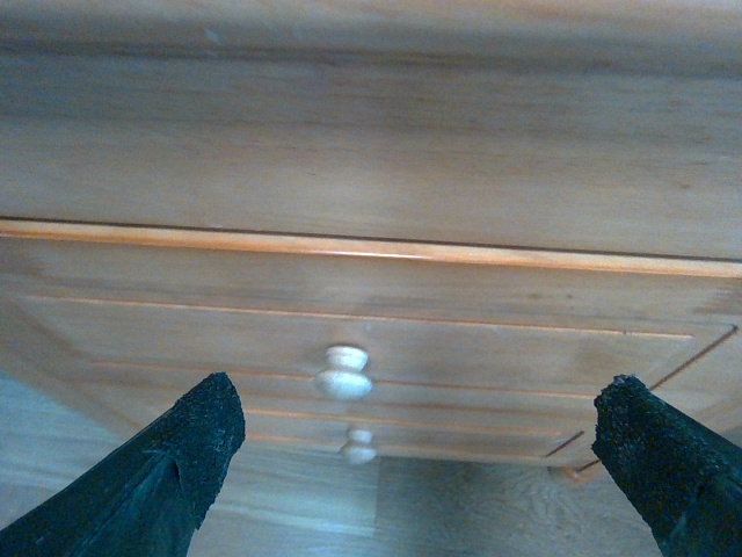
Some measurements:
Query: What is the current distance between the fingertips and the knob @ 341,382?
(a) 11.7 centimeters
(b) 24.0 centimeters
Result: (a) 11.7 centimeters
